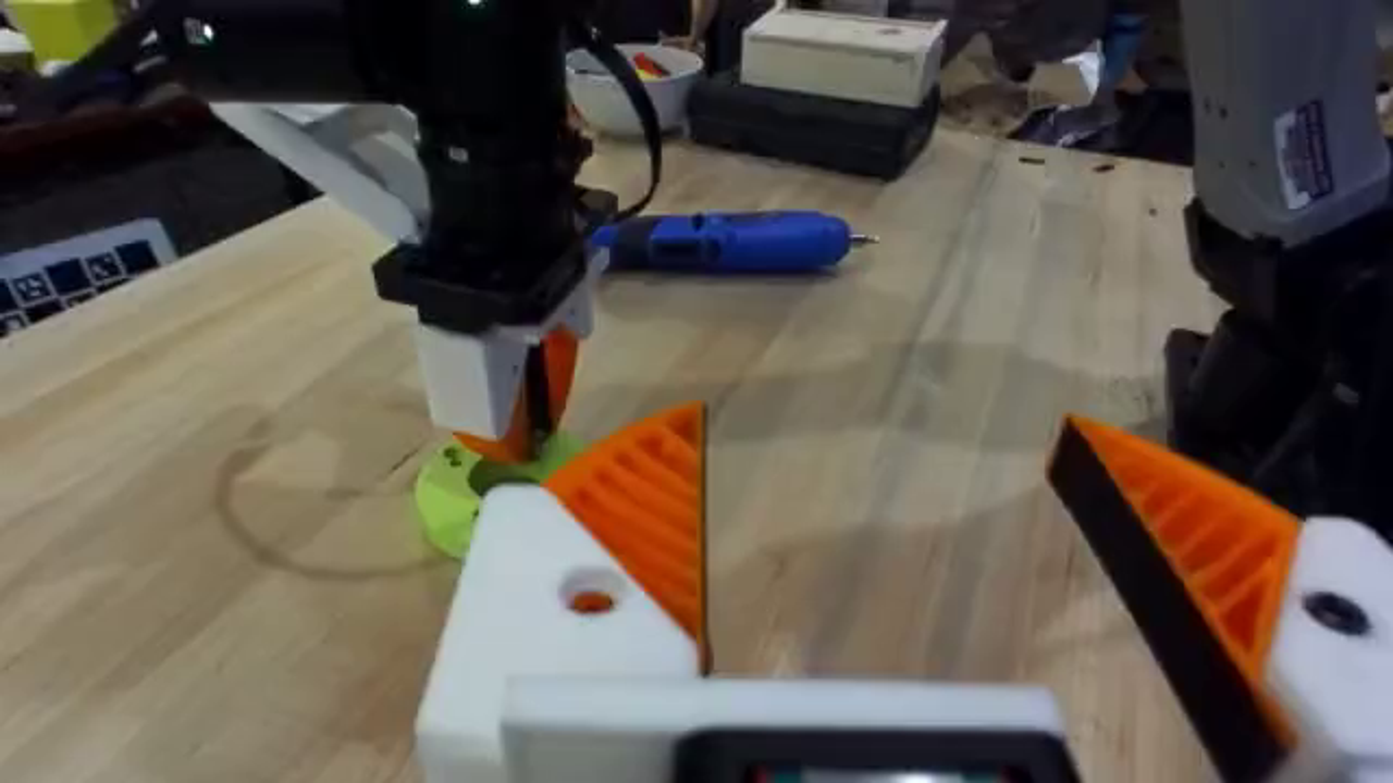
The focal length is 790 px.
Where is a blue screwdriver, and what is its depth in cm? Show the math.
Pixel: (719, 240)
Endpoints: (731, 211), (733, 272)
Apparent size = √((733 − 731)² + (272 − 211)²) = 61 px
Actual size ≈ 4.6 cm
Distance from the camera = focal length × actual size ÷ apparent size = 790 × 4.6 ÷ 61 = 59.6 cm
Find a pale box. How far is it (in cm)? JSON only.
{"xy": [836, 53], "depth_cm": 78.1}
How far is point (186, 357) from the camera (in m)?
0.506
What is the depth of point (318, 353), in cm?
51.4
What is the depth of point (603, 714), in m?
0.100
